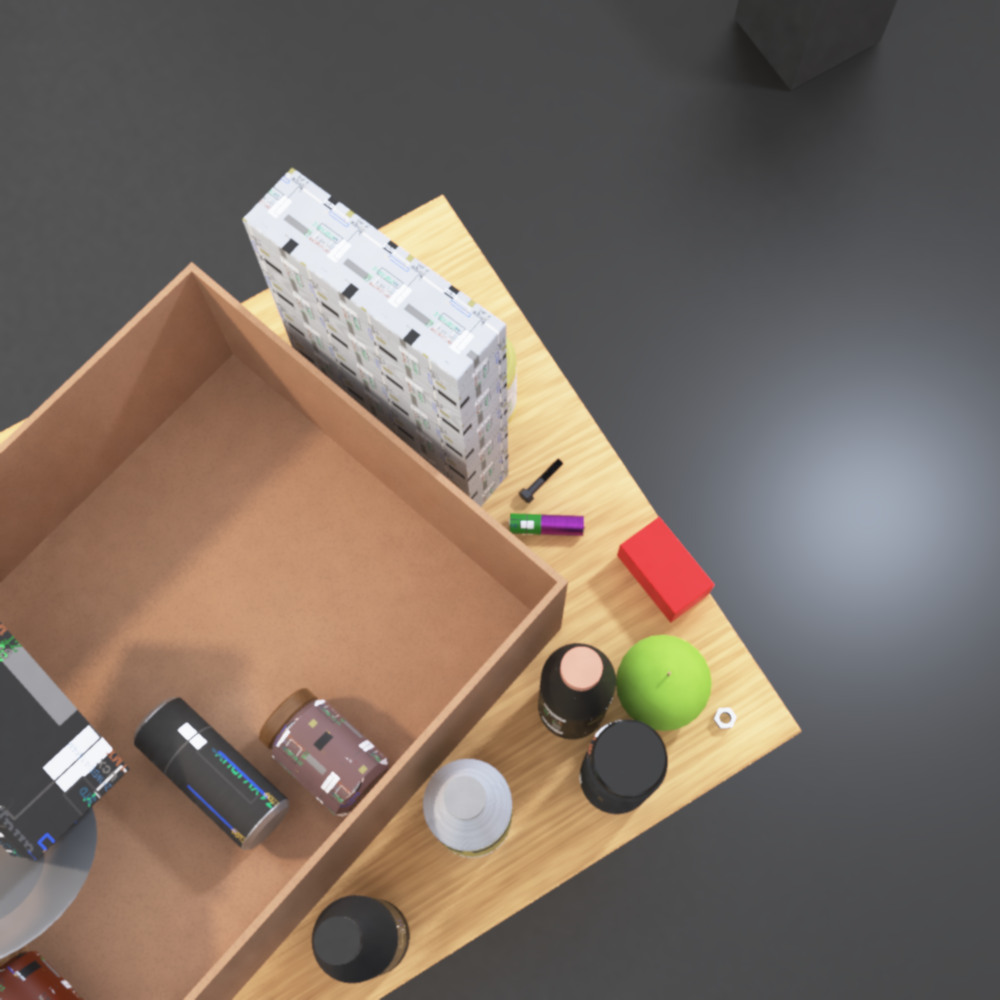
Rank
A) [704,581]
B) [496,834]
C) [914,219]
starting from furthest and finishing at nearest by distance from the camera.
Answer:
[914,219] → [704,581] → [496,834]

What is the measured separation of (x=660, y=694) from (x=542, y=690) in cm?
11.1

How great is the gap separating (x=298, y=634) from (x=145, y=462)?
0.702 ft

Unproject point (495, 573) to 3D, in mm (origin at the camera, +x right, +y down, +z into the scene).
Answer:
(-4, 63, 1158)

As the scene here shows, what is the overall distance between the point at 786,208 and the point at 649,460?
484 millimetres

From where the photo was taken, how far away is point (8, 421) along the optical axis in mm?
2065

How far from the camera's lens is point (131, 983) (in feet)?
3.56

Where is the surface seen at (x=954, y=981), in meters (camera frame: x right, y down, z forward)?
(0.608, 0.644, 1.811)

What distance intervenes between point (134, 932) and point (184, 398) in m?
0.46

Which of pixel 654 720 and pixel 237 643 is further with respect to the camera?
pixel 237 643

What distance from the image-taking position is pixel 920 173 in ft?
7.14

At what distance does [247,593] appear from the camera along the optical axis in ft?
3.87

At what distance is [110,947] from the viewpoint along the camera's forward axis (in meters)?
1.09

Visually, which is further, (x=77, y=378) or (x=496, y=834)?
(x=77, y=378)

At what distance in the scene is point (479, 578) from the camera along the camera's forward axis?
118.2 cm

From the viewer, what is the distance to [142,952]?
1.09 m

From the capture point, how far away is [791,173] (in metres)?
2.18

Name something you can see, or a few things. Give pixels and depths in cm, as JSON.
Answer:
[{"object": "box", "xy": [388, 332], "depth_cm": 91.5}]
